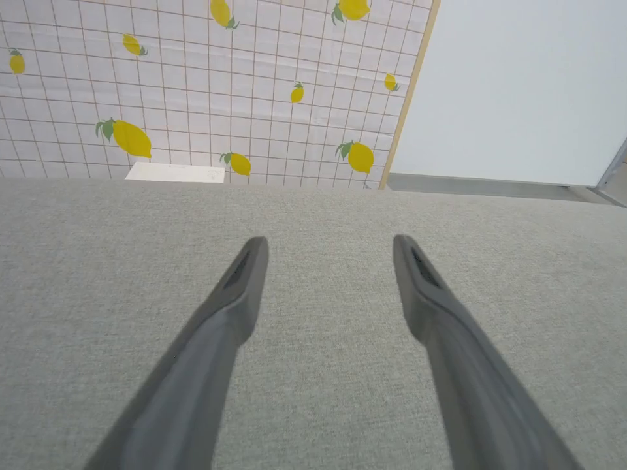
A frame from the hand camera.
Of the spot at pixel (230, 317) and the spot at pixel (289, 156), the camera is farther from the spot at pixel (289, 156).
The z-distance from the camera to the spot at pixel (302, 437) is 158 mm.
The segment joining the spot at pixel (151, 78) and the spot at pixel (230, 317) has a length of 789 mm.
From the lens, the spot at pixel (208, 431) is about 65 mm away.
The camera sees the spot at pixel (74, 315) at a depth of 192 mm.
